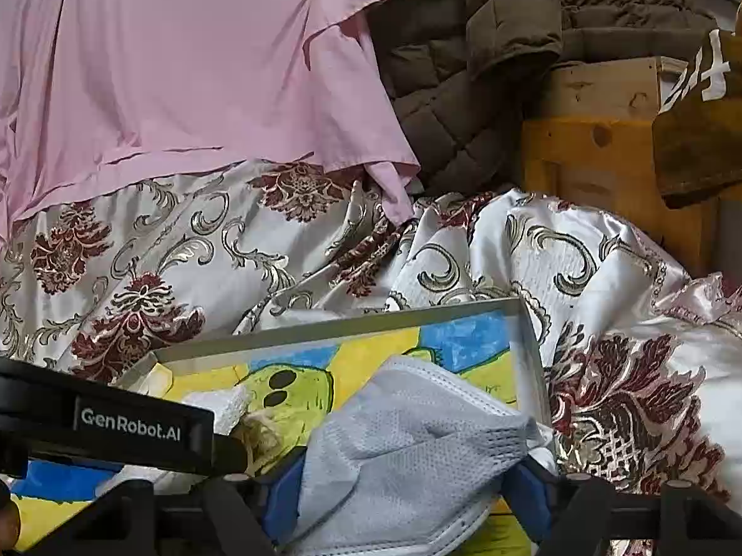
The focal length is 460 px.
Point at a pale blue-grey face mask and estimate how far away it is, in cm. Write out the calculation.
Pixel: (408, 467)
Edges: (313, 430), (468, 538)
Span in the image = sqrt((468 - 313)^2 + (538 - 430)^2) = 189 px
Physical span ≈ 5.4 cm
Distance from the camera = focal length * physical span / span in the image = 460 * 5.4 / 189 = 13.1 cm
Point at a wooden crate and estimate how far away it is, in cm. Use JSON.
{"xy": [601, 161], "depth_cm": 41.7}
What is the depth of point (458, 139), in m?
0.584
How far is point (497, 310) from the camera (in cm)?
33.6
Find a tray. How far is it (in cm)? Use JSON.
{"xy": [339, 327], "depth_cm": 36.8}
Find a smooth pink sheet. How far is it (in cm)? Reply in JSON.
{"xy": [165, 55], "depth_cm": 71.5}
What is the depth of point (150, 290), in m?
0.458
